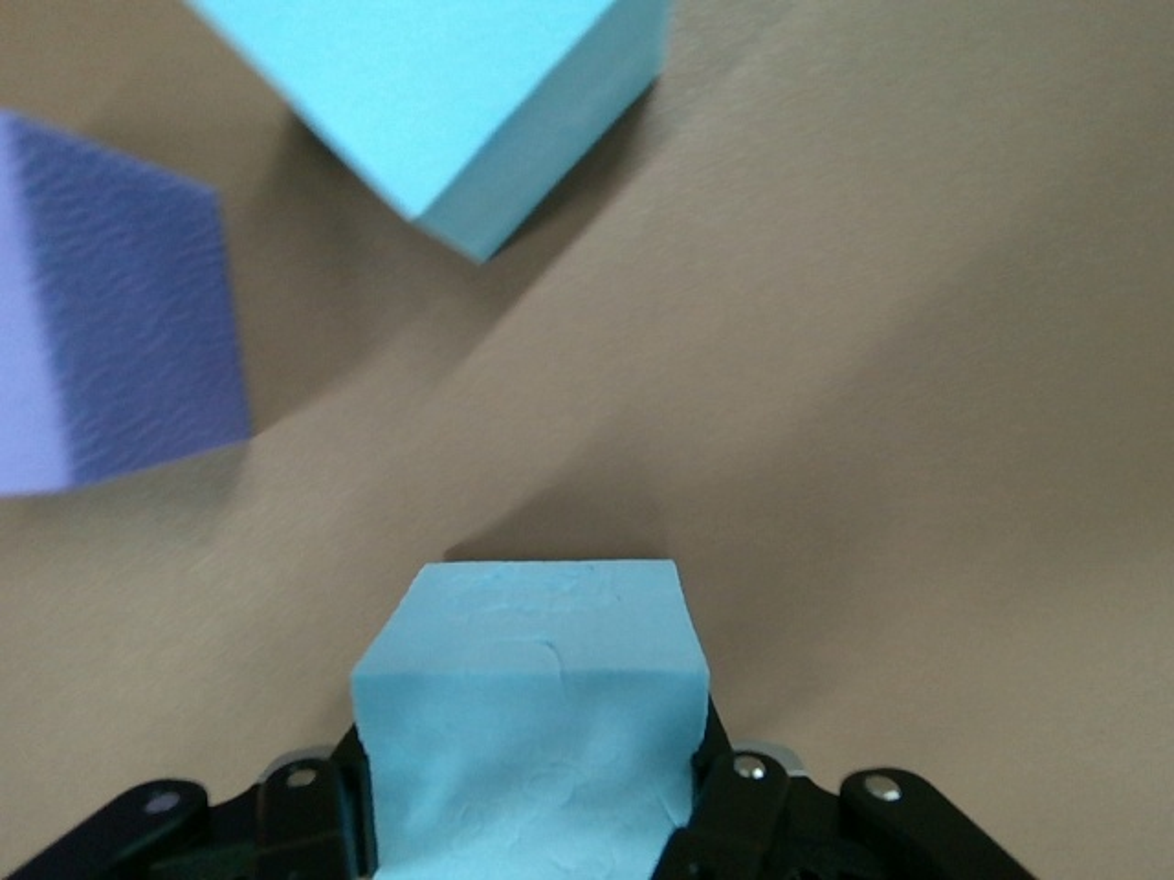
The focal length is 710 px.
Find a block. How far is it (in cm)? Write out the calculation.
Position in the image: (532, 695)
Edges: (356, 720), (705, 720)
Size in the image = 705 - 356 = 349 px
Actual size: about 5.8 cm
Depth = focal length * actual size / size in the image = 710 * 5.8 / 349 = 11.8 cm
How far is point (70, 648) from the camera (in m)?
0.186
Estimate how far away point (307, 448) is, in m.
0.176
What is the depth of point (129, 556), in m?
0.182
